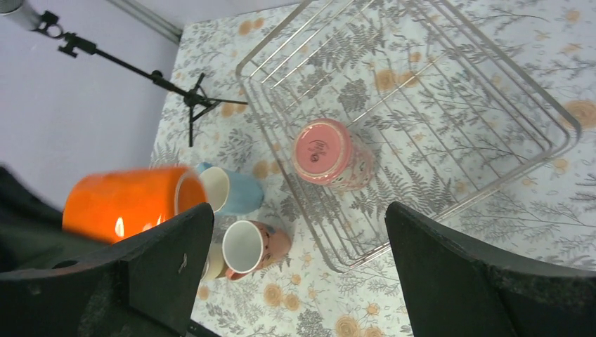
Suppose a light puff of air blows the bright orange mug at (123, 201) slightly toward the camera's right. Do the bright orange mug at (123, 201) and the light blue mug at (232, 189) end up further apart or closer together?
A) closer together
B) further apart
A
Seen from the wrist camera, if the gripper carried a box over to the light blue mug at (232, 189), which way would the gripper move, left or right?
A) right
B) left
B
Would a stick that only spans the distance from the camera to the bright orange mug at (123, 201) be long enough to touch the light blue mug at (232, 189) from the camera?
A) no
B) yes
A
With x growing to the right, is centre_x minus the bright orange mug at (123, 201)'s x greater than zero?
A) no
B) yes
B
